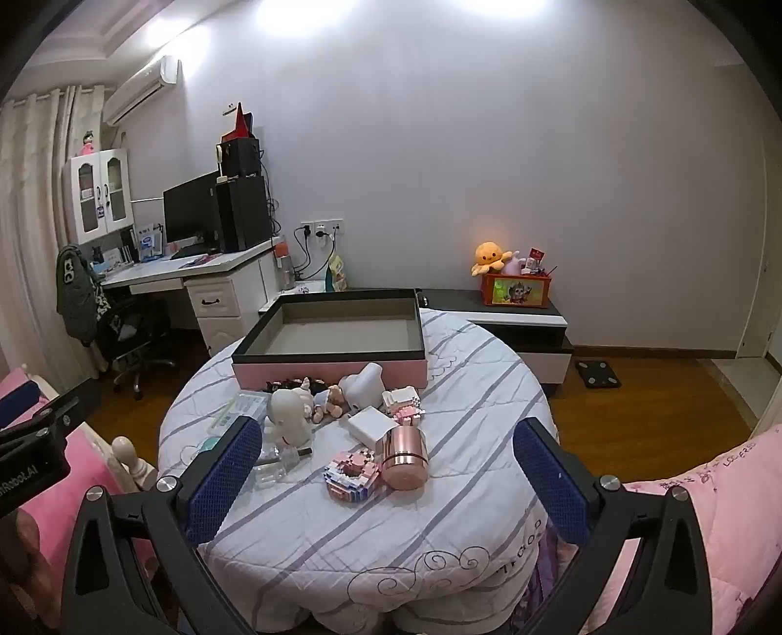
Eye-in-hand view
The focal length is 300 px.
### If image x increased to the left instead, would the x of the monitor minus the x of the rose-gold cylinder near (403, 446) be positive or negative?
positive

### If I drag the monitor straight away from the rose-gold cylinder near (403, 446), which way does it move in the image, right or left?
left

